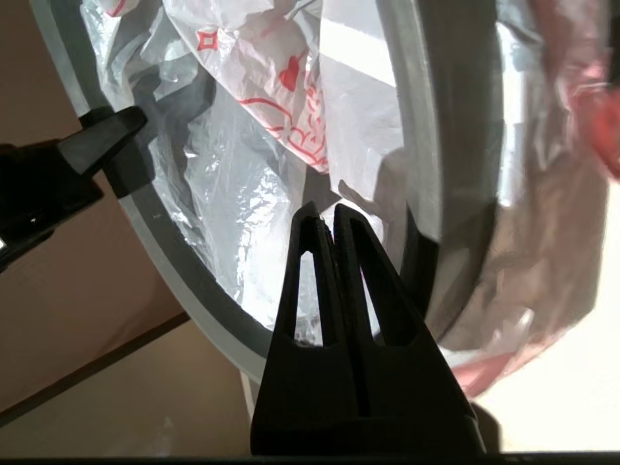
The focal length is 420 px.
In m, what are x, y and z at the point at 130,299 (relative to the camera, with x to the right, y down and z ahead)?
(-0.301, 0.112, 0.687)

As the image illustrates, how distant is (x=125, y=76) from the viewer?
0.237m

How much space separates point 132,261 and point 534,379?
0.577m

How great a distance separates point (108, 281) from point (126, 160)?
455 mm

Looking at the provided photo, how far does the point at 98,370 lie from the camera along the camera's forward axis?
0.687 meters

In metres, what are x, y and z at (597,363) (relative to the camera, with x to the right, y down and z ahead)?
(0.247, 0.113, 0.361)

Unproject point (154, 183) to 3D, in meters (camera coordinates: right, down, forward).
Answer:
(-0.098, -0.031, 0.261)

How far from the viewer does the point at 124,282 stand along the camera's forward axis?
66.4 cm

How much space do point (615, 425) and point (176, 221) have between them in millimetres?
412

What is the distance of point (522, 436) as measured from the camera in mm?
454

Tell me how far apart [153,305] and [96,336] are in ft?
0.333

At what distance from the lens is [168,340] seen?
76.7cm

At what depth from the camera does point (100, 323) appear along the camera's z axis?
655 mm

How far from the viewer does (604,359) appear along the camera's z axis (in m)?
0.355

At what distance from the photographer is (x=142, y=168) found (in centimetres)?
25.9

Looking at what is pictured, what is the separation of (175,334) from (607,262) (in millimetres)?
681

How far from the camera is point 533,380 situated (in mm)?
415
